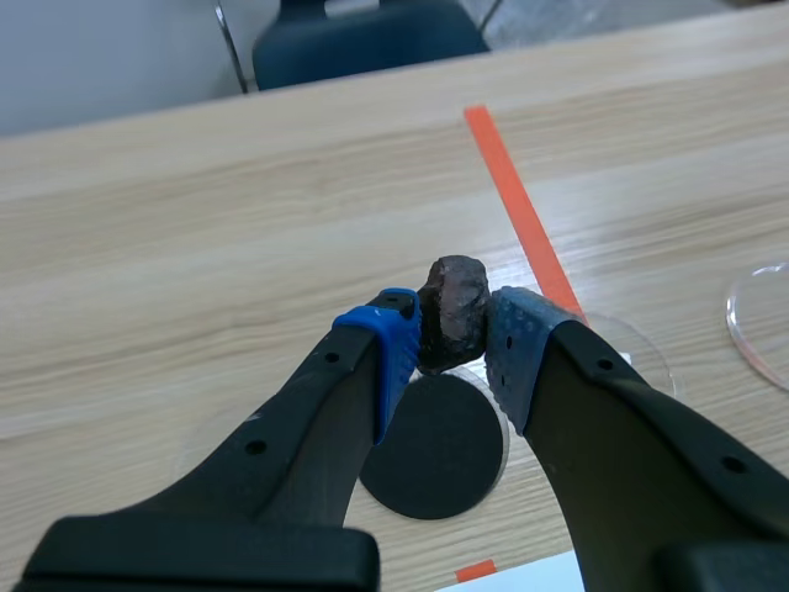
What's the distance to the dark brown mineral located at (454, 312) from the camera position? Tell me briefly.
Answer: Looking through the camera, the dark brown mineral located at (454, 312) is about 13cm away.
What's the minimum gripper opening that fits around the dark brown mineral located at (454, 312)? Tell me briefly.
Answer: For the dark brown mineral located at (454, 312), the width is 2cm.
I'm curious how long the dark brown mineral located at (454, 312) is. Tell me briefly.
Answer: The maximum extent of the dark brown mineral located at (454, 312) is roughly 3cm.
